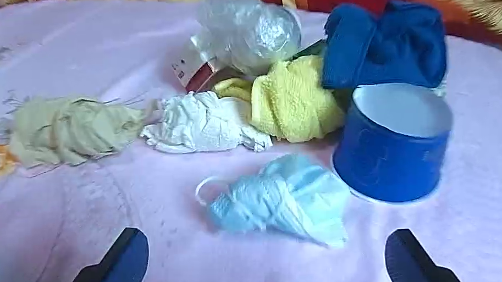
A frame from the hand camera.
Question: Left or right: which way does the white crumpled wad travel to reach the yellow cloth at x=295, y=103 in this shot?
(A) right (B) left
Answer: A

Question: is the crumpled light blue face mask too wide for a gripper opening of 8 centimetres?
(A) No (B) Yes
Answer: A

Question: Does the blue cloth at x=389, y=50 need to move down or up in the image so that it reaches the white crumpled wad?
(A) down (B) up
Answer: A

